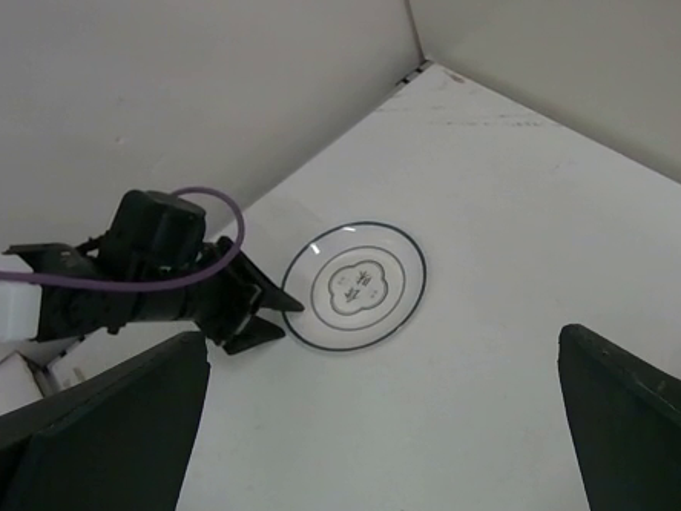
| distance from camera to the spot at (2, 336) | 19.4 in |
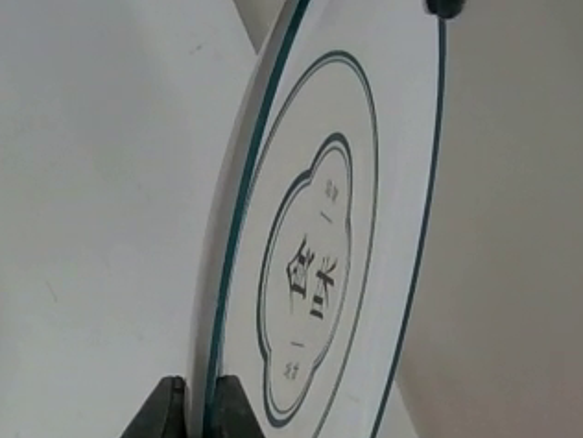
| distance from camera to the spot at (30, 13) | 17.4 in |
